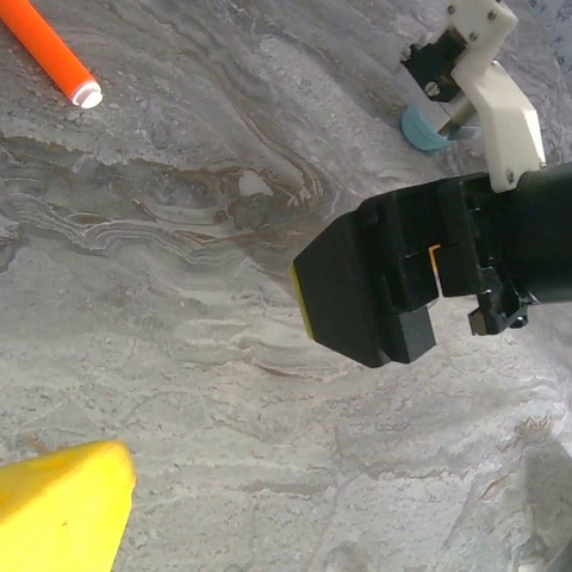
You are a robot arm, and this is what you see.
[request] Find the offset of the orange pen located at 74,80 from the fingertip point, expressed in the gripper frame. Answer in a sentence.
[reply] Move 13.9 cm left, 6.5 cm up and 17.3 cm forward.
